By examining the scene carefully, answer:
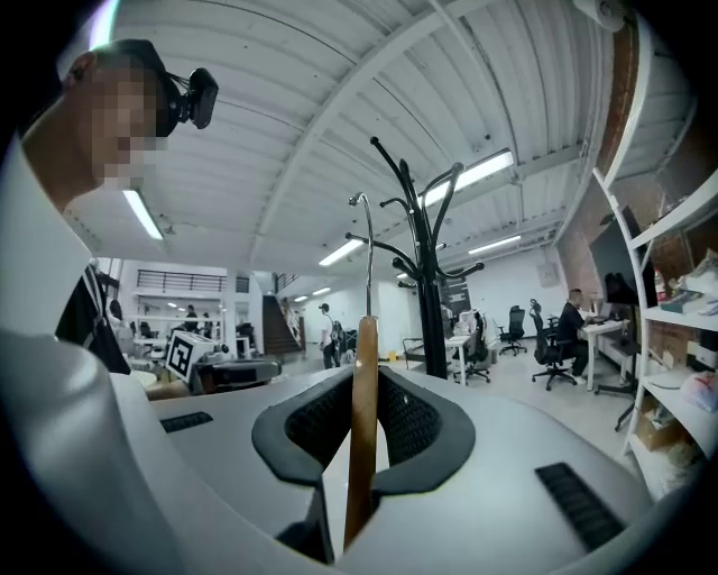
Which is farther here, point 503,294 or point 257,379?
point 503,294

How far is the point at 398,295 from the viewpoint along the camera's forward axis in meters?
5.009

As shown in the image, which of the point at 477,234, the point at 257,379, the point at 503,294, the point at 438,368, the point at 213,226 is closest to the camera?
the point at 257,379

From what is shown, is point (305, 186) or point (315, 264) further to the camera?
point (315, 264)

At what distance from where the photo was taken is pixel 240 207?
1.962m

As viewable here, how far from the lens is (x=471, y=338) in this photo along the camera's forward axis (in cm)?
241.7

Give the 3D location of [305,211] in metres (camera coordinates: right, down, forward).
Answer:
(-0.906, -1.107, 2.333)

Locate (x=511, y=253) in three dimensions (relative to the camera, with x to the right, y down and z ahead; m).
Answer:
(4.030, -0.913, 3.860)

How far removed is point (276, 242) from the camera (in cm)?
298.9

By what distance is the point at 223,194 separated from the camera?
1.646 metres

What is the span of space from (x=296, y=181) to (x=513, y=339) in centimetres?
516.7

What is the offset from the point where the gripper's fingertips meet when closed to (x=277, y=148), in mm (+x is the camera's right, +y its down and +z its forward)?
(-855, -1384, 1164)

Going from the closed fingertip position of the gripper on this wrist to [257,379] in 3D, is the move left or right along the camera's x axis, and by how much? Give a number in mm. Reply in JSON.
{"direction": "left", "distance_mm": 157}

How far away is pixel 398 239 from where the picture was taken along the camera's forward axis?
128.08 inches

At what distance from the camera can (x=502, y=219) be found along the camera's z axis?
2797 mm

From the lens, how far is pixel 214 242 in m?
2.605

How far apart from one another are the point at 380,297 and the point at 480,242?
2949 mm

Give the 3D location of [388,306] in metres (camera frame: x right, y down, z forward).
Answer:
(0.635, 0.575, 4.802)

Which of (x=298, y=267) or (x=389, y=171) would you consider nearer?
(x=389, y=171)

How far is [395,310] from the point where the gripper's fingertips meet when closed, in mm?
4870

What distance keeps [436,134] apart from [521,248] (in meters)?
4.199

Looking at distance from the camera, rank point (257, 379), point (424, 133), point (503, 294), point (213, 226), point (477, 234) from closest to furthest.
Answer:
point (257, 379) < point (424, 133) < point (213, 226) < point (477, 234) < point (503, 294)

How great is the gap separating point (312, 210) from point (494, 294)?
5184 mm

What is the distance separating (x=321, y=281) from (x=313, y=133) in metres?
4.367

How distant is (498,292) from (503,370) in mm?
2644

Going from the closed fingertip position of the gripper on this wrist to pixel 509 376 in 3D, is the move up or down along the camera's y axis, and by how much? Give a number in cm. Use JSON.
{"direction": "down", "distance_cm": 144.2}

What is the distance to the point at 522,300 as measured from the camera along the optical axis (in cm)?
370.3
